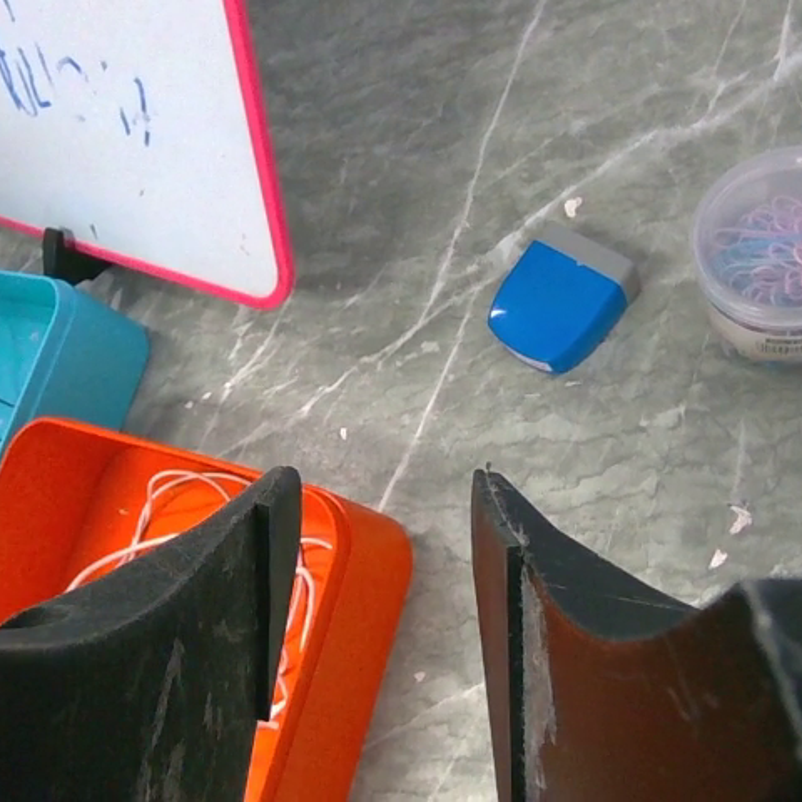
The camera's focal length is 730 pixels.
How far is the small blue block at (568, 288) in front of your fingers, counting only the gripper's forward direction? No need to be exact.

13 cm

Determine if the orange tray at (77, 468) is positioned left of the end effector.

Yes

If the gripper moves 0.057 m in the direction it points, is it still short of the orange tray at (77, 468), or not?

Yes

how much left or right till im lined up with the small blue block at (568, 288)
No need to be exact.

7 cm right

